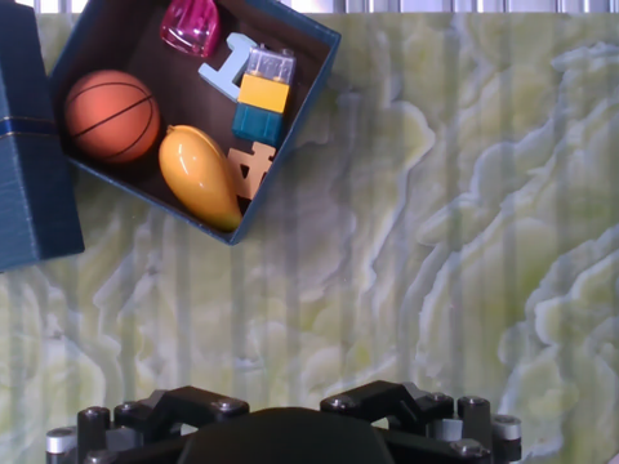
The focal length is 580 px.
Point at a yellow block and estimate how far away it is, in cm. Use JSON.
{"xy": [263, 94], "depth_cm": 39.6}
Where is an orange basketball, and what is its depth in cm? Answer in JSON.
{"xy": [112, 111], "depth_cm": 36.6}
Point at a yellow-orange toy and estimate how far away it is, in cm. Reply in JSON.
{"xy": [195, 168], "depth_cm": 38.9}
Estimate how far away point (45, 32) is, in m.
0.424
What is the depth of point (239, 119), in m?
0.399
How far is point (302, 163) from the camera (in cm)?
42.8
